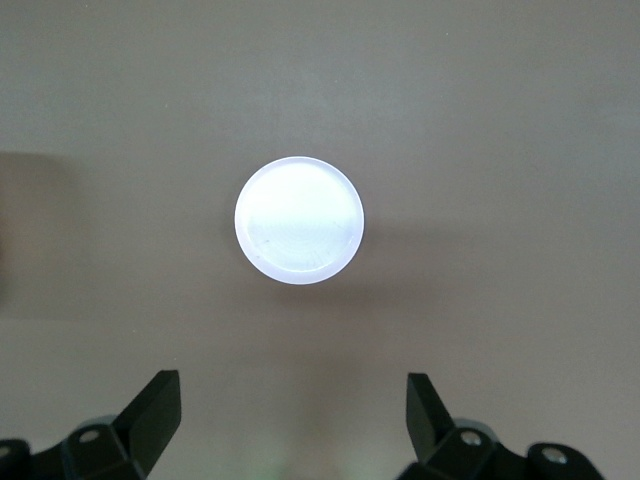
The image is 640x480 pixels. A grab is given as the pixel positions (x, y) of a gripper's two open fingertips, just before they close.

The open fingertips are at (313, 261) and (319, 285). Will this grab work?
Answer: Yes

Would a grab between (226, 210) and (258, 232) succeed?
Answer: No

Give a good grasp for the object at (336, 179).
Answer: [[319, 201], [353, 170]]

